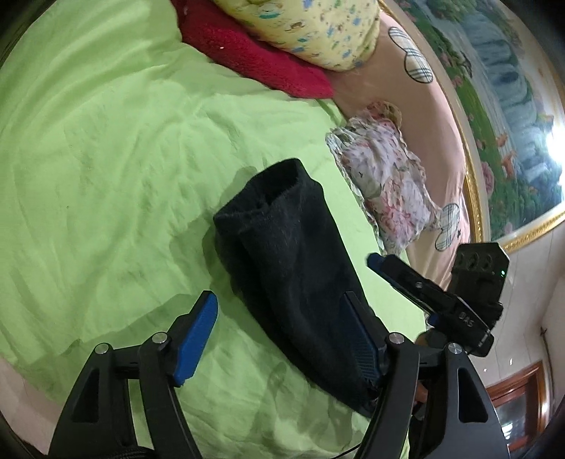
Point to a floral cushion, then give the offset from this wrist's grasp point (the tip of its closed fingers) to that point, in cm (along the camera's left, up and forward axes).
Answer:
(385, 176), offset (-28.5, 19.6, 38.2)

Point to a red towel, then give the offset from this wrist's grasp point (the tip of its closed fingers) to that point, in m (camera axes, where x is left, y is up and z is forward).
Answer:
(254, 60), offset (0.033, 0.280, 0.095)

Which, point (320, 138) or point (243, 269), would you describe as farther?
point (320, 138)

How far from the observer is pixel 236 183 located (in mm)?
175

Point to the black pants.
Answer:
[289,268]

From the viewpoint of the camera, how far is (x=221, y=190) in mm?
159

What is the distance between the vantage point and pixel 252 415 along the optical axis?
11.3 cm

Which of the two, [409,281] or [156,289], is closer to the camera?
[156,289]

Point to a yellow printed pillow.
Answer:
[310,24]

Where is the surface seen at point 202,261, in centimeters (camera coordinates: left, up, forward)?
(4.7, -1.5, 13.0)

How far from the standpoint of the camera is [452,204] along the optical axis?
1.923 feet

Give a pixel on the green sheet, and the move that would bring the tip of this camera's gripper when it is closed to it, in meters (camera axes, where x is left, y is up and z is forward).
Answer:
(106, 159), offset (0.095, 0.078, -0.044)

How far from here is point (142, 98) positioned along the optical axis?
107mm

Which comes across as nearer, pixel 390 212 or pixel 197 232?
pixel 197 232

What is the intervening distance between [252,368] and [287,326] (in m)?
0.040

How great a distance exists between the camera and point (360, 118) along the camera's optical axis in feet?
1.746

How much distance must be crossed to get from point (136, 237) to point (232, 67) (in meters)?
0.252

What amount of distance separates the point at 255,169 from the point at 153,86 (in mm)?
124

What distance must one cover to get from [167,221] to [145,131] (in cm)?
6.4

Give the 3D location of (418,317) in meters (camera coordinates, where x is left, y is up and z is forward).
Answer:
(-0.679, -0.390, 0.843)

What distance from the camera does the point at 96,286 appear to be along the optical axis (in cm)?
7.4

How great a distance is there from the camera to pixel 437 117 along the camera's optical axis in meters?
0.441
